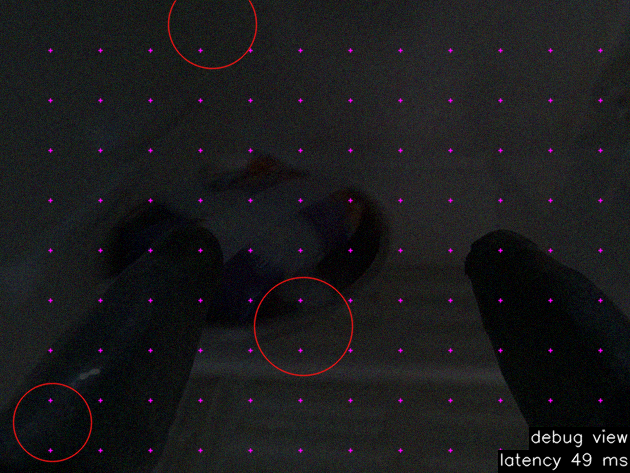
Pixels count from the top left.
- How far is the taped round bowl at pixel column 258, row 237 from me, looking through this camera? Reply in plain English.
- The distance from the camera to the taped round bowl at pixel column 258, row 237 is 208 mm.
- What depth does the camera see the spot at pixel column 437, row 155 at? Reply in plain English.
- From the lens, the spot at pixel column 437, row 155 is about 372 mm away.
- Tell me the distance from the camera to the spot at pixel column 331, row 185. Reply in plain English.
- The spot at pixel column 331, row 185 appears at a camera distance of 258 mm.
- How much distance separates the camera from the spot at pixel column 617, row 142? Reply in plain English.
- Along the camera's viewing axis, the spot at pixel column 617, row 142 is 318 mm out.
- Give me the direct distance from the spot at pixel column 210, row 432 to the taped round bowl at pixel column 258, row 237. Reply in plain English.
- The spot at pixel column 210, row 432 and the taped round bowl at pixel column 258, row 237 sit about 203 mm from each other.
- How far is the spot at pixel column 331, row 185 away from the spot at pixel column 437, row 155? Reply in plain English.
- The distance of the spot at pixel column 331, row 185 from the spot at pixel column 437, row 155 is about 161 mm.
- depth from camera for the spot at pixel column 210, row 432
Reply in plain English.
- The depth of the spot at pixel column 210, row 432 is 322 mm.
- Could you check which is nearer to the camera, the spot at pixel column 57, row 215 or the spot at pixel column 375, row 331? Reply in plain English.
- Looking at the spot at pixel column 57, row 215 and the spot at pixel column 375, row 331, what sits nearer the lens is the spot at pixel column 57, row 215.
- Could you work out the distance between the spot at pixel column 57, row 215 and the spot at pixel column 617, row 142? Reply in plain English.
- The spot at pixel column 57, row 215 and the spot at pixel column 617, row 142 are 395 mm apart.
